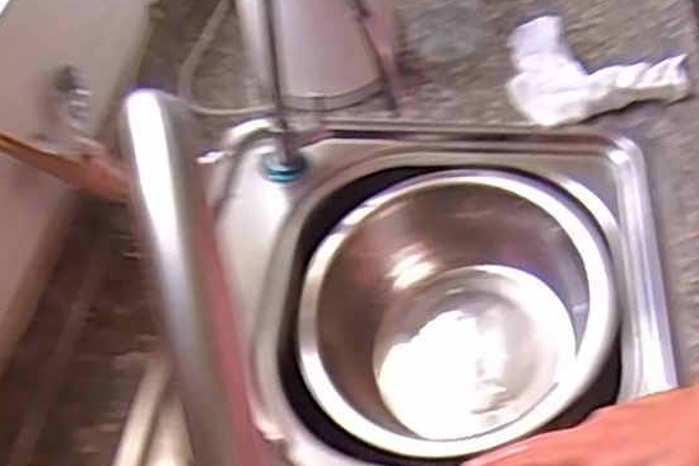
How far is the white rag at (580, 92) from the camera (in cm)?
84.0
